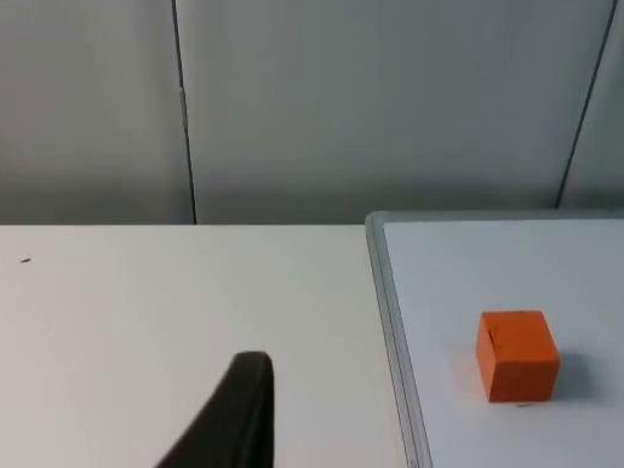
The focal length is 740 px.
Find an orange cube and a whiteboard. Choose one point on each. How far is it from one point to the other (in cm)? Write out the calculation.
Orange cube: at (517, 355), depth ~ 57.1 cm
Whiteboard: at (610, 280), depth ~ 71.5 cm
Gap across the image ~ 13.4 cm
Depth gap = 71.5 - 57.1 = 14.4 cm
Total distance = sqrt(gap across the image**2 + depth gap**2) = sqrt(13.4**2 + 14.4**2) = 19.7 cm
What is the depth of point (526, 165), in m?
0.80
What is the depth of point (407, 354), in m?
0.64
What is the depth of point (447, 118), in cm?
76.3
